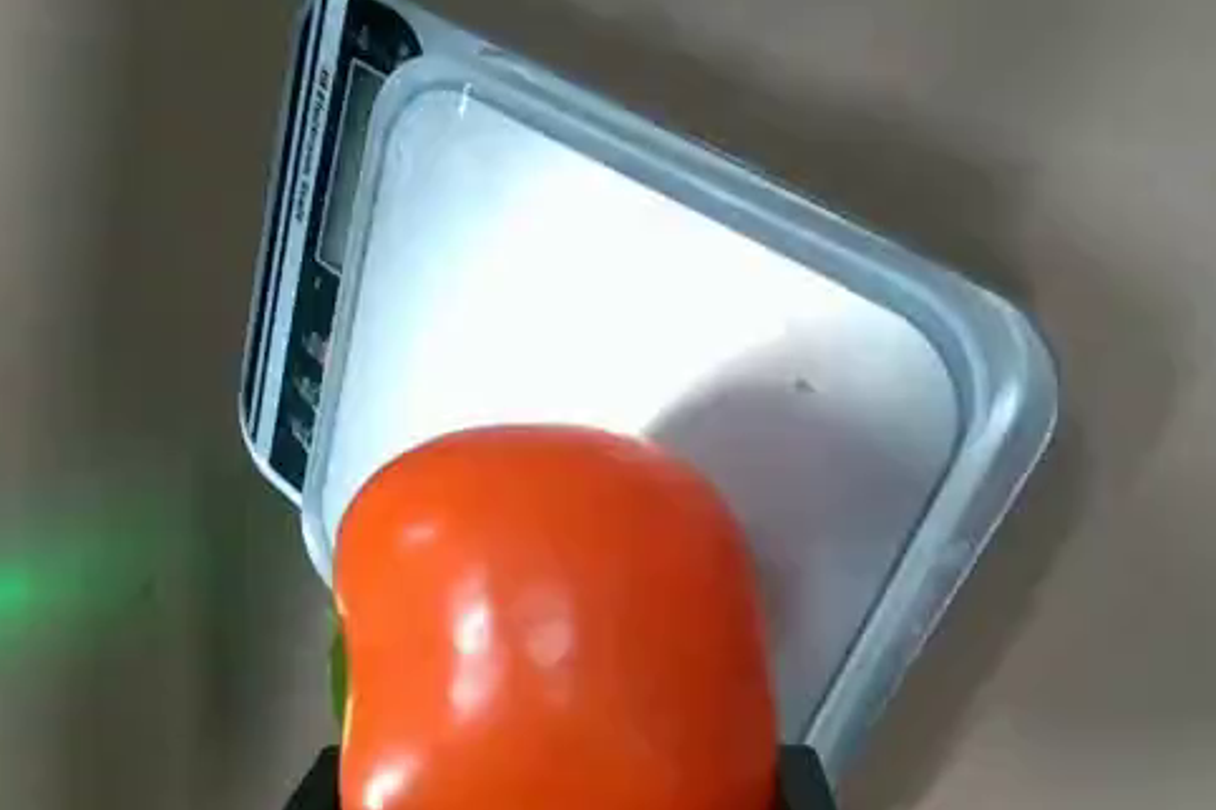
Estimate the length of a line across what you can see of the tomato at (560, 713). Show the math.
Actual span ≈ 6.1 cm
Endpoints: (346, 719), (772, 708)
Span in pixels = √((772 - 346)² + (719 - 708)²) = 426 px
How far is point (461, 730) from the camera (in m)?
0.13
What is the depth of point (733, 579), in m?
0.15
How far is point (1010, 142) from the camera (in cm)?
17.6
